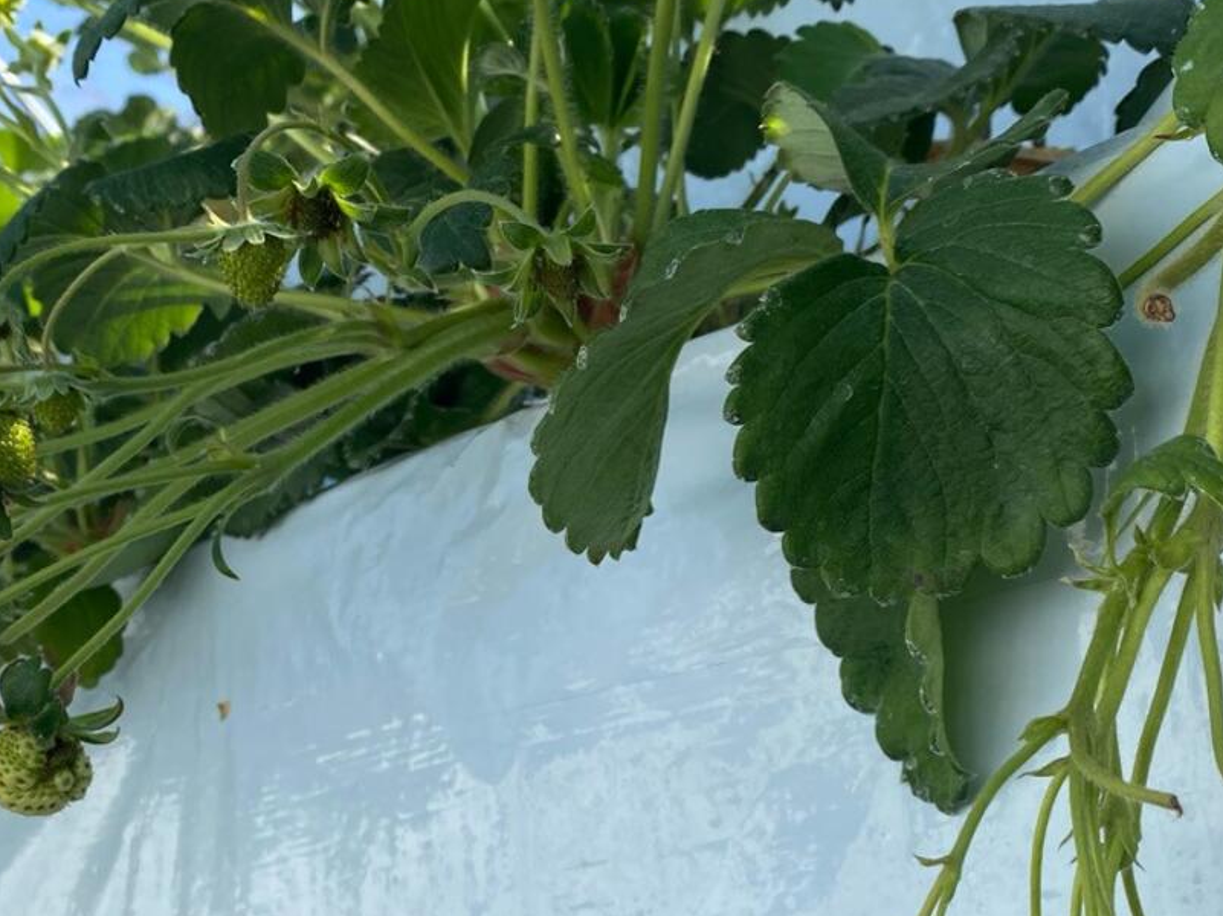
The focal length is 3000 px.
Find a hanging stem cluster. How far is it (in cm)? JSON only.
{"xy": [1098, 907], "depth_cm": 51.9}
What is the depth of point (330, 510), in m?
0.868
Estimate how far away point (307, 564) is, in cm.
87.4
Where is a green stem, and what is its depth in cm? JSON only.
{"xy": [298, 455], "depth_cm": 79.3}
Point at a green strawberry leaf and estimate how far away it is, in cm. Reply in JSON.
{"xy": [933, 393], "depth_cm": 56.4}
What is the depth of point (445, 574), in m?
0.815
